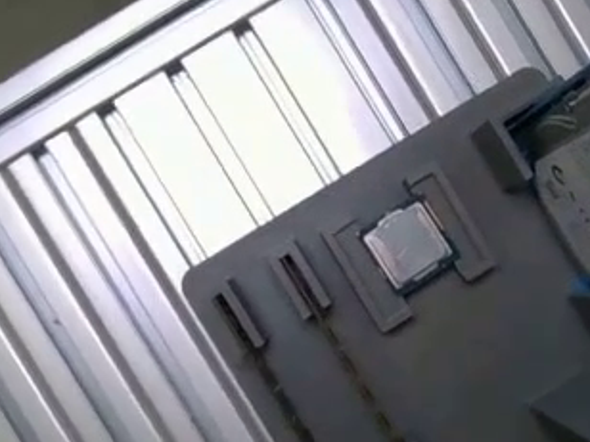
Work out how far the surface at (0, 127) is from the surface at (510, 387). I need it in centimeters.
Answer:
28.5 centimeters
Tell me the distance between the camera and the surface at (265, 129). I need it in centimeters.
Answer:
38.2 centimeters
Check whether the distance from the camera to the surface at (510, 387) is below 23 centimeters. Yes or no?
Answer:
no
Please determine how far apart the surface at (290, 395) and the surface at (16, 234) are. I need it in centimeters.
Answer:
15.8 centimeters
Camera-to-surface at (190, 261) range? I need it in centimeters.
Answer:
37.7 centimeters
